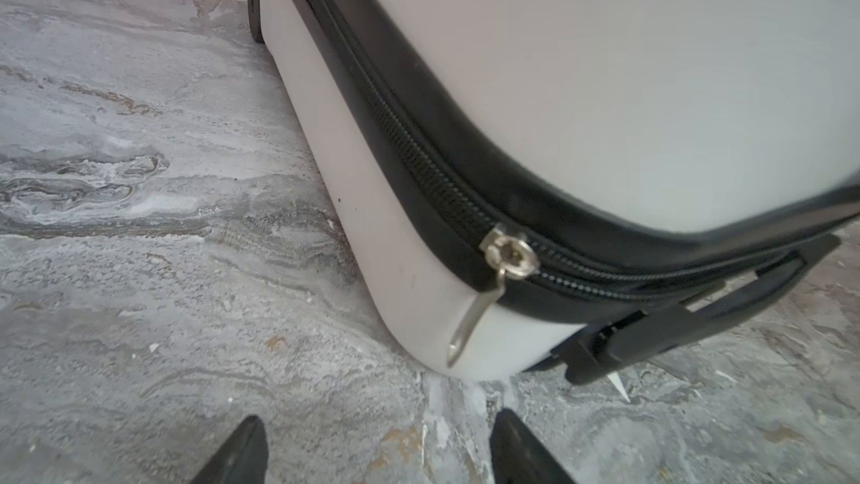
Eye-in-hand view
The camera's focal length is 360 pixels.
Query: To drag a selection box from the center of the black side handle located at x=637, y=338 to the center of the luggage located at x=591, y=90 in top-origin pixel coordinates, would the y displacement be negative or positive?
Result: negative
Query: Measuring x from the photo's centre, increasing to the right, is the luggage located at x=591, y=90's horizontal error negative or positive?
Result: positive
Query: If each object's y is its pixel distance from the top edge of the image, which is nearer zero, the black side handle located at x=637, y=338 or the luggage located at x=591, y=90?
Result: the luggage
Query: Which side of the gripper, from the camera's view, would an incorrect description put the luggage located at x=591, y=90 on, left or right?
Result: left
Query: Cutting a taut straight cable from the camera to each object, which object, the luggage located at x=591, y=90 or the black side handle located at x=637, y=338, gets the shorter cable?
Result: the luggage
